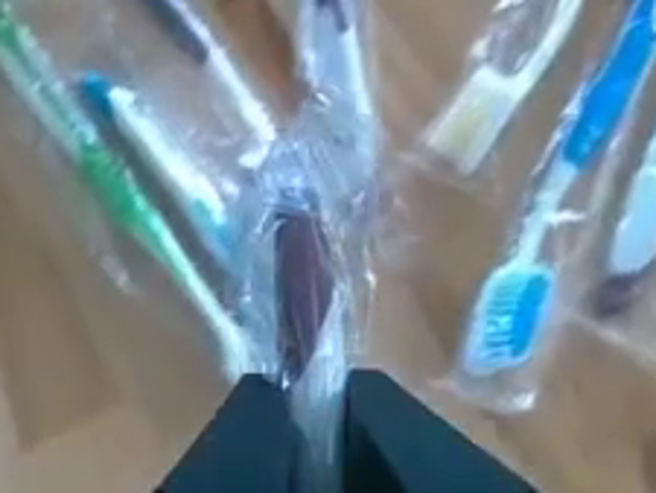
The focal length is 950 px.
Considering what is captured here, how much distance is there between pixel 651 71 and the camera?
0.913 ft

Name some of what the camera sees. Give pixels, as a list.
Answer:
- dark handle (298, 316)

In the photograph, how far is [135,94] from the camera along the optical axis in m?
0.282

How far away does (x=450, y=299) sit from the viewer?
0.260m

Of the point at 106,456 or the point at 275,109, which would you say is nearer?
the point at 106,456

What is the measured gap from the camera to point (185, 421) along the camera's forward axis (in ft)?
0.831

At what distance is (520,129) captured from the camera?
0.903 feet

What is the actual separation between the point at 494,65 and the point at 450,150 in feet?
0.106

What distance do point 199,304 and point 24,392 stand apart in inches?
2.25

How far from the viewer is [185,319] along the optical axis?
256 millimetres

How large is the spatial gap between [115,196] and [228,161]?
3.4 cm

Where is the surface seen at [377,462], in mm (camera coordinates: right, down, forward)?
(4, 18, 81)

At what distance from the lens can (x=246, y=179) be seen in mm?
268

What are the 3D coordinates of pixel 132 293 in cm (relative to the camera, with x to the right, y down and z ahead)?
(-5.6, 1.3, 26.5)

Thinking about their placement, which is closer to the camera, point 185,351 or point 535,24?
point 185,351

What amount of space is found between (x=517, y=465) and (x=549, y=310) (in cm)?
4.1

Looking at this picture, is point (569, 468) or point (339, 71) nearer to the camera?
point (569, 468)

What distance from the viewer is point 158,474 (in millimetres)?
249
